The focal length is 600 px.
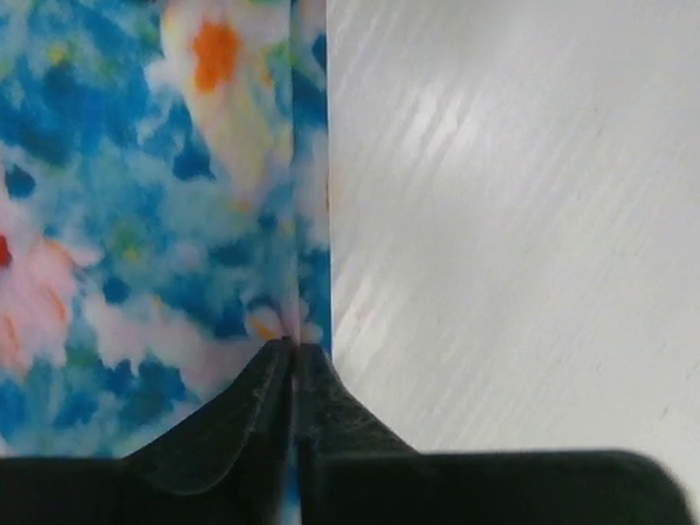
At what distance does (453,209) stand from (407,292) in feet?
0.080

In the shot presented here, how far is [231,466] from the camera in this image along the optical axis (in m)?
0.072

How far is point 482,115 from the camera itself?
0.499 ft

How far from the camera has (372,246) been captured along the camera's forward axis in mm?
153

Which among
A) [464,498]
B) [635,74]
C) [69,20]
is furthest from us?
[635,74]

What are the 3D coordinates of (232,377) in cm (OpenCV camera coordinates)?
(-3.0, 2.9, 14.8)

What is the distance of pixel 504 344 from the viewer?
16.7 cm

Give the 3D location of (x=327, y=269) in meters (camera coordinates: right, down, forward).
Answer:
(-0.006, 0.002, 0.150)

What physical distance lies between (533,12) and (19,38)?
0.118m

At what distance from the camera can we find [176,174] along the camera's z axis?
0.447ft

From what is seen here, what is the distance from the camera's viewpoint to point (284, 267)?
5.77 inches

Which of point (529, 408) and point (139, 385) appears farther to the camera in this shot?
point (529, 408)

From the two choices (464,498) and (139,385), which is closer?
(464,498)

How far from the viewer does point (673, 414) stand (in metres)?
0.184

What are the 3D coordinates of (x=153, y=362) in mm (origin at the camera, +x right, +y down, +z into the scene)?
(-48, 24, 141)

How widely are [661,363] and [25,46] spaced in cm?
18.6

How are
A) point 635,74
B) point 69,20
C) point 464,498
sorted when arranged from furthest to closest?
point 635,74
point 69,20
point 464,498

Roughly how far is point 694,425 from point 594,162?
91mm

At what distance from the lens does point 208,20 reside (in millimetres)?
132

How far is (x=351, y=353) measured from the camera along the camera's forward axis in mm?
158

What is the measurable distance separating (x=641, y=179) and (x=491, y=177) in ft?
0.141

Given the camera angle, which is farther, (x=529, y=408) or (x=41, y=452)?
(x=529, y=408)

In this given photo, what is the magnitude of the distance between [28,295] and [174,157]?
0.046 metres
